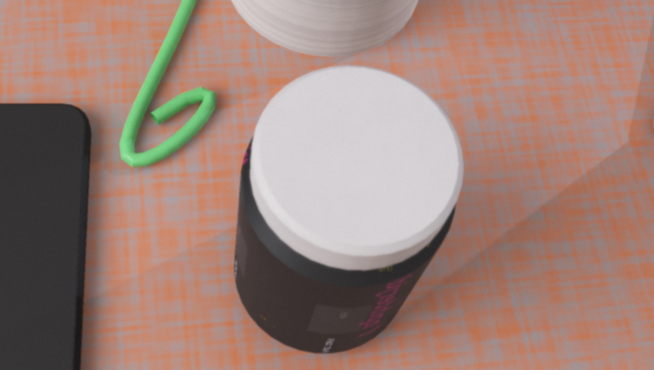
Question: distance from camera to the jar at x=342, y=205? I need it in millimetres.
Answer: 236 millimetres

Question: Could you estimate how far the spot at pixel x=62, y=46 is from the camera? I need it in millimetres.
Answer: 361 millimetres

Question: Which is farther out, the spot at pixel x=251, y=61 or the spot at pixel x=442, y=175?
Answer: the spot at pixel x=251, y=61

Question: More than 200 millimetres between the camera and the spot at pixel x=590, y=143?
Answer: yes

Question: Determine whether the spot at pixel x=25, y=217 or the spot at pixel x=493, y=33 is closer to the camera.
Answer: the spot at pixel x=25, y=217

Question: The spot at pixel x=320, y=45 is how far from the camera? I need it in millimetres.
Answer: 368 millimetres

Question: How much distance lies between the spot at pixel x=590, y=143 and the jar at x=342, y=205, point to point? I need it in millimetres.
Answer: 174 millimetres

